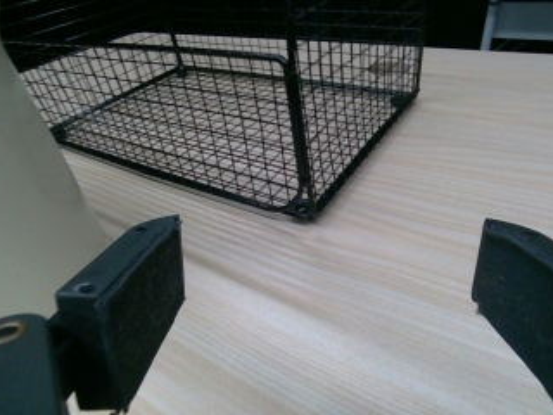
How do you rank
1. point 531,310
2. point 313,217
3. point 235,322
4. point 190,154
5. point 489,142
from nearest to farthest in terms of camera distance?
point 531,310
point 235,322
point 313,217
point 489,142
point 190,154

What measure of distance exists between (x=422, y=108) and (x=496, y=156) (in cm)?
9.6

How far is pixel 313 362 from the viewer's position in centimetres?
16.4

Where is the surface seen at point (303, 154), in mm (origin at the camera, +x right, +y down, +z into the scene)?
(15, -30, 211)

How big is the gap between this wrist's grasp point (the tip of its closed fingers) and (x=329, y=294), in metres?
0.09

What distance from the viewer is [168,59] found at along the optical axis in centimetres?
57.9

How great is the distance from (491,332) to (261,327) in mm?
104

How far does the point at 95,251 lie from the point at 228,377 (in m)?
0.10

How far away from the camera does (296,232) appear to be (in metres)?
0.23

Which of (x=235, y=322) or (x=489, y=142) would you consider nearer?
(x=235, y=322)

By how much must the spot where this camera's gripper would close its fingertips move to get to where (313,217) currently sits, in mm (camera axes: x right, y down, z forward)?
(10, -1, 121)

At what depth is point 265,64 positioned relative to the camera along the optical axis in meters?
0.49

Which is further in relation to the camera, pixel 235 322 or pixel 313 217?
pixel 313 217

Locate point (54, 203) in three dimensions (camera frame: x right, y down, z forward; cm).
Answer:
(-10.5, -0.2, 18.1)

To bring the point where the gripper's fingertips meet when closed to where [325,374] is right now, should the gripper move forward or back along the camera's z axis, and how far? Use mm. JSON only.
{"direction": "forward", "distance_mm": 47}

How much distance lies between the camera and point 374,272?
0.652 feet

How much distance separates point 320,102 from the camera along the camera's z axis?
38.0 centimetres

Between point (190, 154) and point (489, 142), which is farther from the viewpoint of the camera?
point (190, 154)

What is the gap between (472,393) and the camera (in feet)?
0.47

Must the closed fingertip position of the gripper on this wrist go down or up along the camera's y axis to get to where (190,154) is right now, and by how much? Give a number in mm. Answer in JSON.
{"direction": "up", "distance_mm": 52}

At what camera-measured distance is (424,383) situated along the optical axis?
150 mm

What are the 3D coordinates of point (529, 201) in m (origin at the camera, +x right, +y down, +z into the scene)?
(0.156, -0.004, 0.224)

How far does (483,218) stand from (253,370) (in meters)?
0.16

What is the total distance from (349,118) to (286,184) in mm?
115

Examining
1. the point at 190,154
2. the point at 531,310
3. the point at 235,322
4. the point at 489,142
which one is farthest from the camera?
the point at 190,154

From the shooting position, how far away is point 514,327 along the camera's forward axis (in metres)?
0.08

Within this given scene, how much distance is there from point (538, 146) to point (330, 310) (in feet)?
0.69
